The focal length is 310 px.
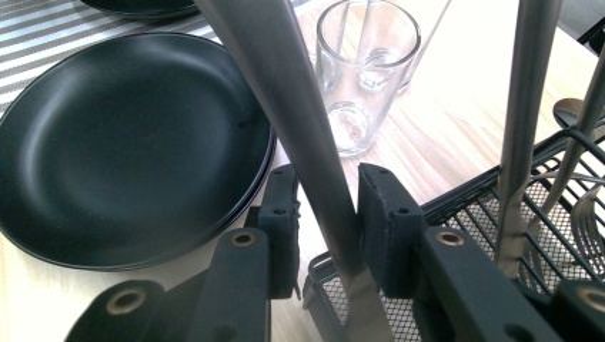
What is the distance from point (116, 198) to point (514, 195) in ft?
0.81

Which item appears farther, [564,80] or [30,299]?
[564,80]

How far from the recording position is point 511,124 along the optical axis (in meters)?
0.10

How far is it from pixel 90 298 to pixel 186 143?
13.1 centimetres

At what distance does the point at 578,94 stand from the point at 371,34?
0.25 metres

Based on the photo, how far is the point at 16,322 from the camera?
0.21 metres

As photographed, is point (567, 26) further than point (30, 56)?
Yes

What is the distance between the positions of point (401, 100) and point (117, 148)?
10.10 inches

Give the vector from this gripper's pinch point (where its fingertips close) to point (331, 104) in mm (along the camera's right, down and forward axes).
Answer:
(12, -51, 99)

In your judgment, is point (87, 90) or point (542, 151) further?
point (87, 90)

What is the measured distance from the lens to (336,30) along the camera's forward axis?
207mm

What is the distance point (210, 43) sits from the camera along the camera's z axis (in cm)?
27.8

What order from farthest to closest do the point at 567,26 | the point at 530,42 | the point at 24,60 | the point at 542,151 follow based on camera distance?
the point at 567,26, the point at 24,60, the point at 542,151, the point at 530,42

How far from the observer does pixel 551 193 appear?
152 mm

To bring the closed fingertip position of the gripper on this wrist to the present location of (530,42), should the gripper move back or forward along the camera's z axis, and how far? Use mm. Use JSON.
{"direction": "back", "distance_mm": 24}

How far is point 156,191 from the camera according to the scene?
23.3 cm

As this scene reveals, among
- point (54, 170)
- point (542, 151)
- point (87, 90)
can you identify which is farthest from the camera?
point (87, 90)

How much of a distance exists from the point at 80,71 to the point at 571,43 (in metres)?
0.50

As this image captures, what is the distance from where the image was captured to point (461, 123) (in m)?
0.29

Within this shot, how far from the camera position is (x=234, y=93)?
0.879 feet

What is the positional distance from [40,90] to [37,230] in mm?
125

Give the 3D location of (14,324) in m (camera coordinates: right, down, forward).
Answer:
(-0.194, 0.105, 0.210)

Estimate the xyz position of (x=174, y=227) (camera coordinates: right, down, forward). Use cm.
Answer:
(-8.7, 3.9, 21.2)

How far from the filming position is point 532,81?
90mm

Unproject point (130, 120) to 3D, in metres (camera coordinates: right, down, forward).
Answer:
(-0.147, -0.043, 0.265)

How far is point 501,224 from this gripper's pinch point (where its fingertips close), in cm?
6.7

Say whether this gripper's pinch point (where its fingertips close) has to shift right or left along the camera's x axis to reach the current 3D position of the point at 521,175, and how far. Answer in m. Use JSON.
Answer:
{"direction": "right", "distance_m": 0.063}
